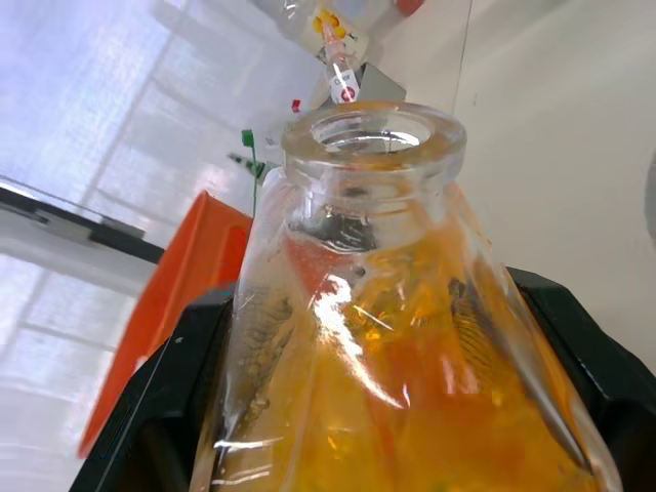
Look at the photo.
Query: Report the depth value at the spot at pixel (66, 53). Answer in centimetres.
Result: 68.6 cm from the camera.
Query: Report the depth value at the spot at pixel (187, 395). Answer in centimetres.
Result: 6.2 cm from the camera.
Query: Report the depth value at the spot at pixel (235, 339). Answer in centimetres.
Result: 7.0 cm from the camera.
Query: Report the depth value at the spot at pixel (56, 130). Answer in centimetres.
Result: 65.3 cm from the camera.
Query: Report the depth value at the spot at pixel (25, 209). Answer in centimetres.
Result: 57.3 cm from the camera.
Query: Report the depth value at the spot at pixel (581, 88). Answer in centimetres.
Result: 23.4 cm from the camera.
